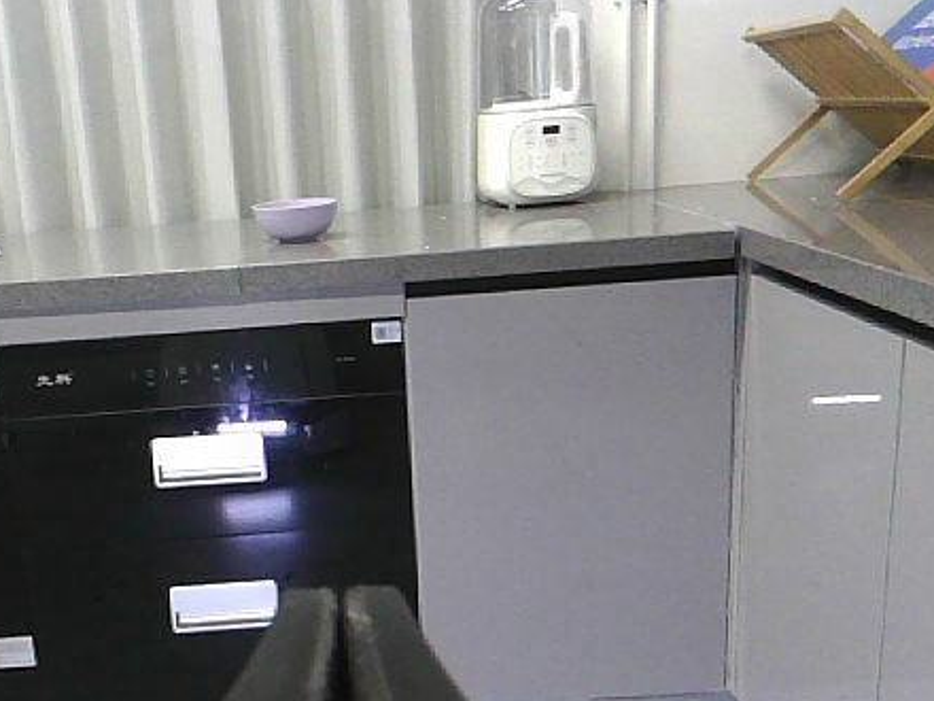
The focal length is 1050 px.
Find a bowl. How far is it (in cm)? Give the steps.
Location: (293, 221)
Edge pixels: (257, 219), (332, 219)
Size in pixels = 332 − 257 = 75 px
Real size ≈ 11.3 cm
Distance = focal length × real size / size in pixels = 1050 × 11.3 / 75 = 158.2 cm
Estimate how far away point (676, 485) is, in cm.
153.6
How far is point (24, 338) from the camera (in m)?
1.467
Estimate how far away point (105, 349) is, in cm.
147.4
